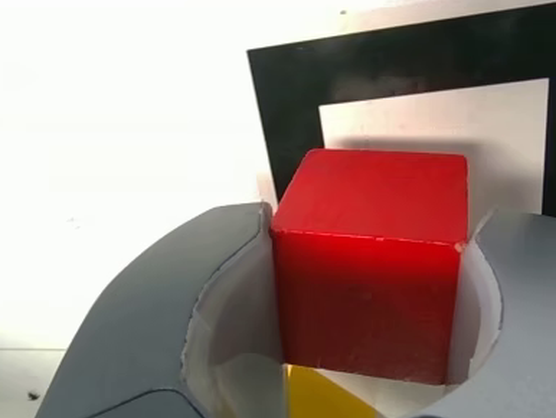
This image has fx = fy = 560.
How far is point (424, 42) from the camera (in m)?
0.147
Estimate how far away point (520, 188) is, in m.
0.162
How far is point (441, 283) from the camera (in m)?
0.115
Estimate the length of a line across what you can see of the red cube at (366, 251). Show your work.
True size ≈ 5.5 cm
Endpoints: (356, 372), (376, 152)
Size in pixels = √((376 - 356)² + (372 - 152)²) = 221 px
